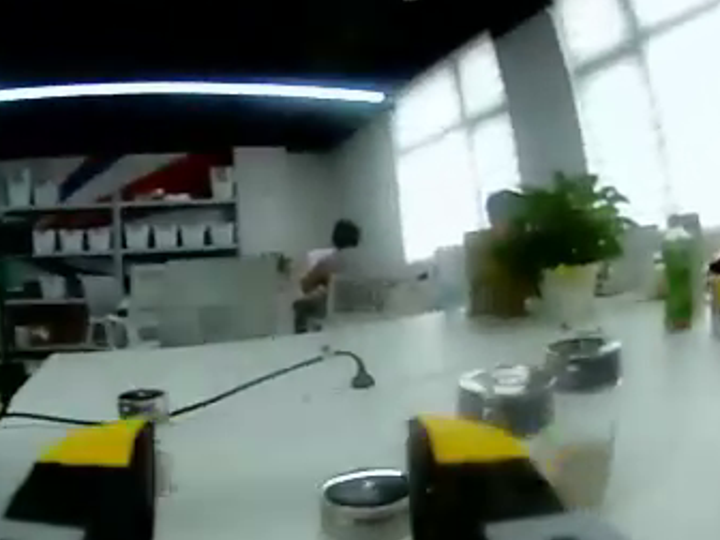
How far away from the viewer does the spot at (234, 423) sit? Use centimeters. 52.1
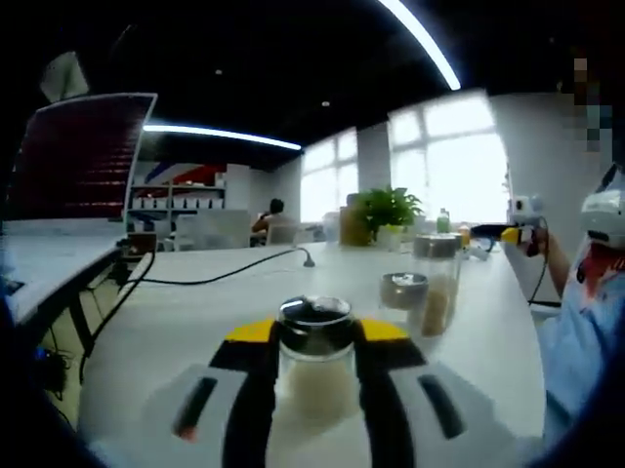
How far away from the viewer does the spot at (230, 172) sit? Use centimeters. 488.3
